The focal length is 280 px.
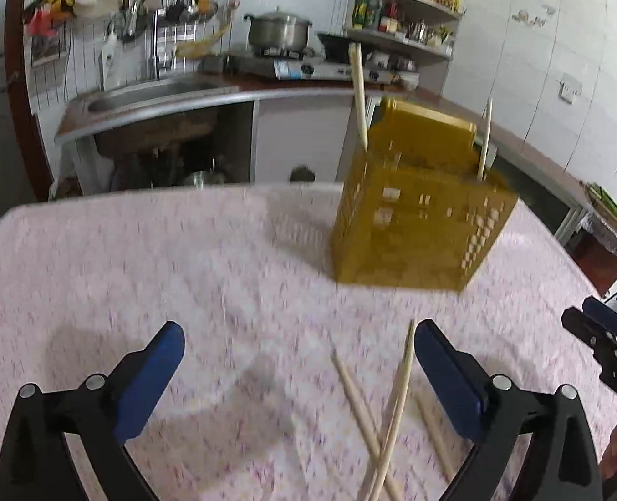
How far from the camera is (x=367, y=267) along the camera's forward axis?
0.846 ft

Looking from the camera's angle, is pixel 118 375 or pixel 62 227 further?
pixel 62 227

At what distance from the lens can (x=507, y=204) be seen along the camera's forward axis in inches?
8.14

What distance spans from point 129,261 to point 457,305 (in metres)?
0.35

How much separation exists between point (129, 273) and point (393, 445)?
0.28 m

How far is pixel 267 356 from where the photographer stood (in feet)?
0.67

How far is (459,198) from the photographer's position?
0.20 meters

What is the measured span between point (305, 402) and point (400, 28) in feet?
6.40

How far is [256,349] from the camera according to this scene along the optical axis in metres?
0.21

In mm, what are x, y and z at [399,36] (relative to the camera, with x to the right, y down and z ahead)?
(584, -1327, 1309)

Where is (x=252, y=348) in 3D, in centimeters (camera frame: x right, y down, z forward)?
(-4.3, 7.7, 20.8)

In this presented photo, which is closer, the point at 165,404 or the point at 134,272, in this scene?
the point at 165,404

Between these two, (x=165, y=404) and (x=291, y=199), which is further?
(x=291, y=199)

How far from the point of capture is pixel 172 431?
0.15m

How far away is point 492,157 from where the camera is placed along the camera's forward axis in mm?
1059

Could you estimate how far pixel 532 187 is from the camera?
3.222 ft

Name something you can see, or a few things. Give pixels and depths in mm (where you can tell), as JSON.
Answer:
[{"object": "sink counter", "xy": [146, 97]}, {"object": "pink patterned cloth", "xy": [161, 275], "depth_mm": 242}, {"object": "yellow slotted utensil holder", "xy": [420, 220], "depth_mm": 220}, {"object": "pot", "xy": [280, 30], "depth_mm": 829}]

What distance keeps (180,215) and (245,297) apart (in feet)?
0.47
